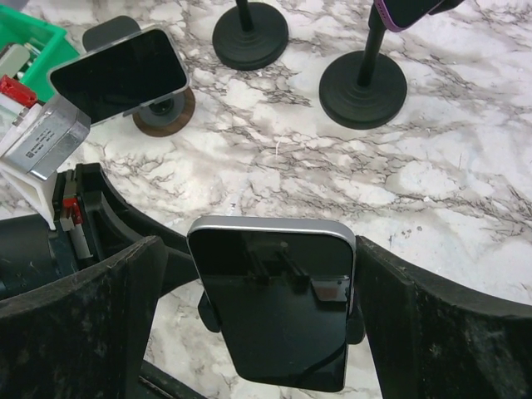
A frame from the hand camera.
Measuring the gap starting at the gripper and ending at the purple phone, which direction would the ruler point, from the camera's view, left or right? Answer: Right
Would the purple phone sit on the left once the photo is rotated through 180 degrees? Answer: Yes
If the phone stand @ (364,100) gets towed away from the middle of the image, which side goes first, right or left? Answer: Right
